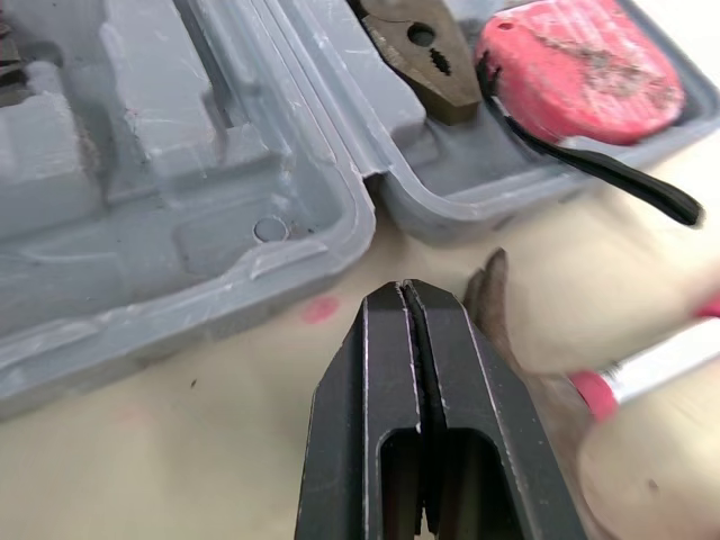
Guess how far the surface at (459,361) is from the lens. Give it in cm. No need to be exact. Say it as you would aloud.
seven centimetres
Which sits in front relative to the camera, the surface at (565,368) or the surface at (167,307)?
the surface at (167,307)
the depth at the surface at (475,359), in cm? No need to be exact. Say it as you would aloud.
seven centimetres
